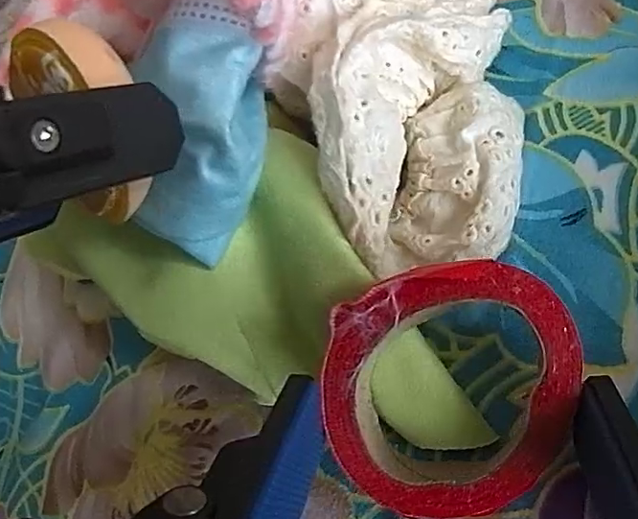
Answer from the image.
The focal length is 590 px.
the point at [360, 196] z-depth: 0.135 metres.
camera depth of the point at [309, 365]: 0.147 metres.
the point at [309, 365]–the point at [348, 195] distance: 0.044 metres.
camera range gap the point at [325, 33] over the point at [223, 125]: 0.025 metres.
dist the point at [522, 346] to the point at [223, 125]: 0.088 metres.
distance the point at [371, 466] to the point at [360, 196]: 0.060 metres.
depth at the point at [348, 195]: 0.135 metres.
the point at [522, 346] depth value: 0.138 metres.
